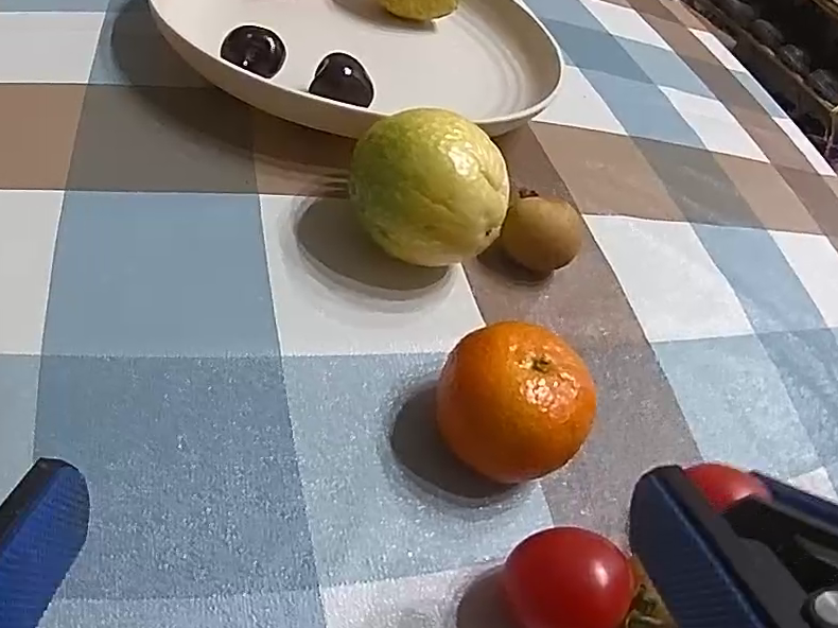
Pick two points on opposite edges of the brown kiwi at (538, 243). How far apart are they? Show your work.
Real size ≈ 2.6 cm
Opposite edges: (530, 270), (554, 198)
Size in pixels = √((554 − 530)² + (270 − 198)²) = 76 px
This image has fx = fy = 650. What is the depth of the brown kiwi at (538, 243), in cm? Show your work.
Distance = focal length × real size / size in pixels = 650 × 2.6 / 76 = 22.2 cm
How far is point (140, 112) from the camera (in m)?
0.237
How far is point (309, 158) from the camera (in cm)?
24.2
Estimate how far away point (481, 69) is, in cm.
31.7
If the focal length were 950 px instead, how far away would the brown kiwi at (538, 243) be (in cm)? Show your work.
Distance = focal length × real size / size in pixels = 950 × 2.6 / 76 = 32.5 cm
